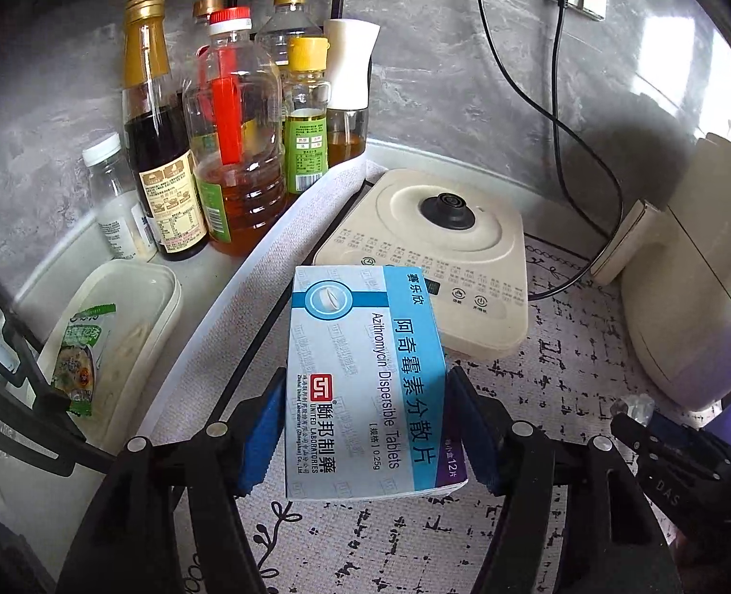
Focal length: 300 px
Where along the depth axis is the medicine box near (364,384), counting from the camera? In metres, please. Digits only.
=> 0.106
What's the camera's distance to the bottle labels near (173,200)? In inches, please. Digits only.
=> 7.9
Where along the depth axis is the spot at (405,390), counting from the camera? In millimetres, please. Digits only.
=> 106
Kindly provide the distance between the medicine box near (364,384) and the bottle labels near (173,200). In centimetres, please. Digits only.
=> 22.0
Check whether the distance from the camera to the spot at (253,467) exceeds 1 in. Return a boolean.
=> True
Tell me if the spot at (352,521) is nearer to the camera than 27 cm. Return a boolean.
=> True
